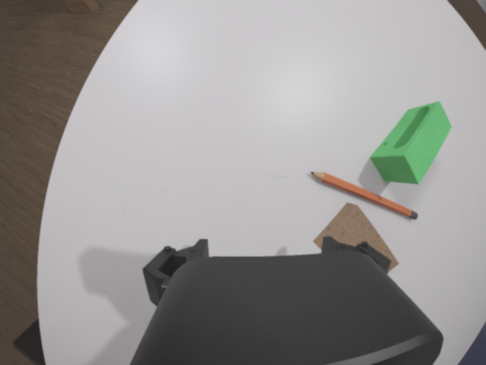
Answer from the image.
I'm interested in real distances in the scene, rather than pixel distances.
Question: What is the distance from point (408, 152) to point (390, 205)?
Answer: 65 millimetres

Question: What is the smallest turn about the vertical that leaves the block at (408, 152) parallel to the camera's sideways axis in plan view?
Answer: 42 deg

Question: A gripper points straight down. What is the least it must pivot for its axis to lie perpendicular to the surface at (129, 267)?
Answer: 0 deg

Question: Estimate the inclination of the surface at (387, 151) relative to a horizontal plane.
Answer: 90 deg

